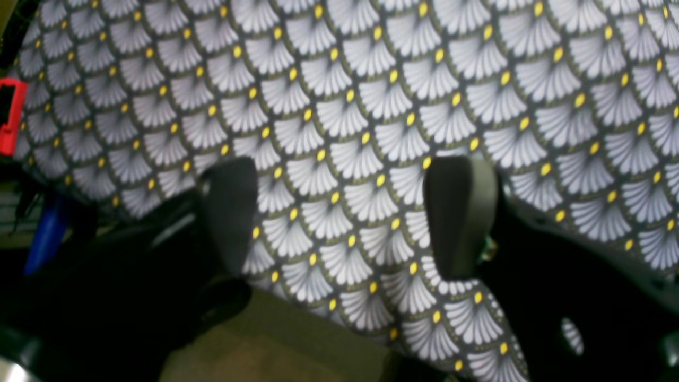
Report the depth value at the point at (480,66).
Roughly 16.5 cm from the viewpoint.
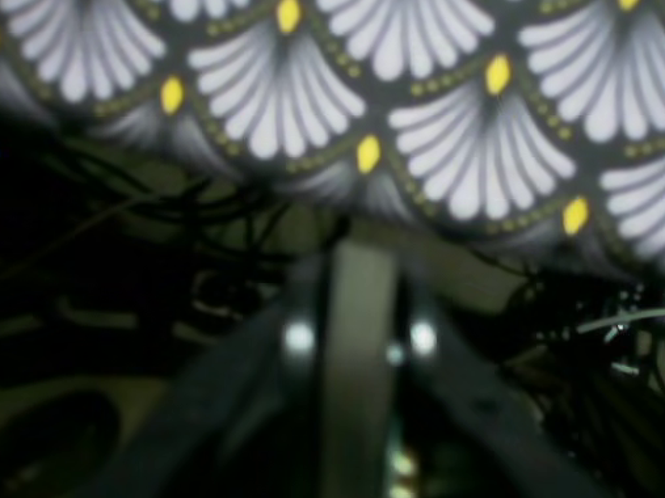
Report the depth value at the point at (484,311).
Roughly 89.6 cm from the viewpoint.
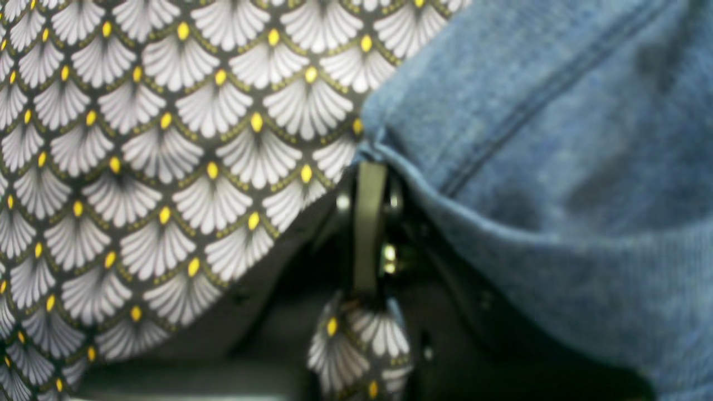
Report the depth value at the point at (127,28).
Roughly 12.7 cm from the viewpoint.
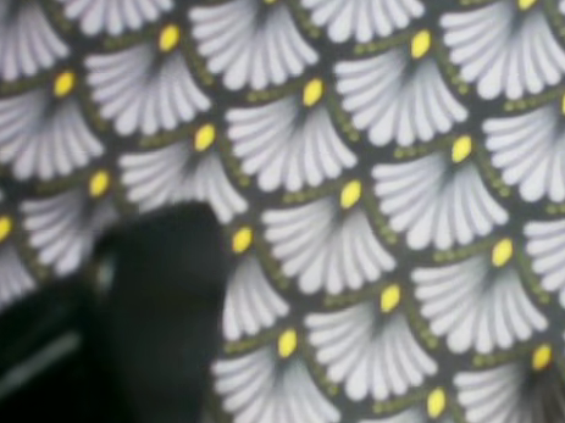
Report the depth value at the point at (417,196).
Roughly 15.9 cm from the viewpoint.
